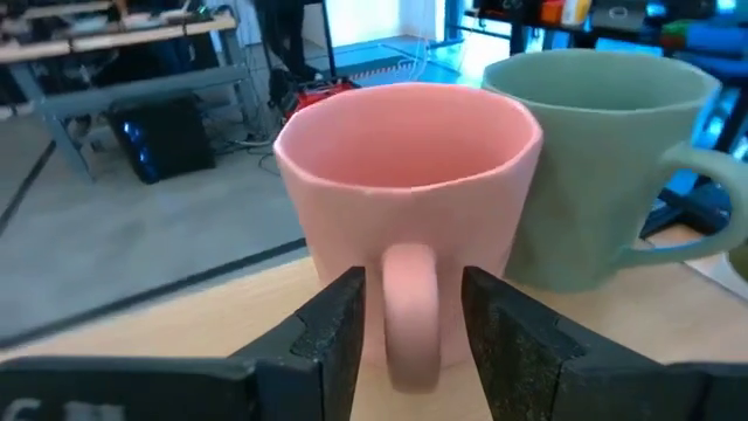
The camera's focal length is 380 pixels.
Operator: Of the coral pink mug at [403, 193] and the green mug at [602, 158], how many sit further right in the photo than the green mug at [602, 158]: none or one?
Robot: None.
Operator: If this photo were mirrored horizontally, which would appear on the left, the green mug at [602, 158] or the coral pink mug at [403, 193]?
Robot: The green mug.
